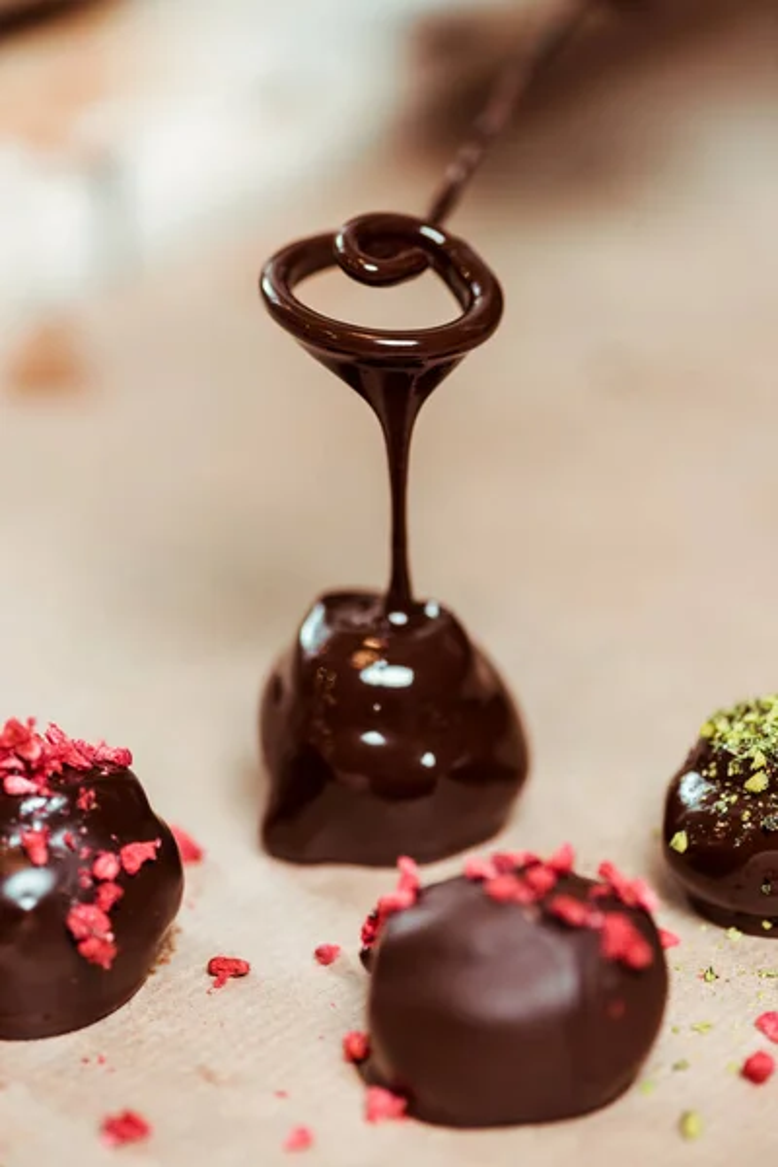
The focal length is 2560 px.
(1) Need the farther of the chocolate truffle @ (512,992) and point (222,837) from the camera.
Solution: point (222,837)
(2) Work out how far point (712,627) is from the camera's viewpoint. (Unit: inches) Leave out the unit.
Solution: 14.2
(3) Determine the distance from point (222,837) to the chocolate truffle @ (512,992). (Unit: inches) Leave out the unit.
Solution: 2.7
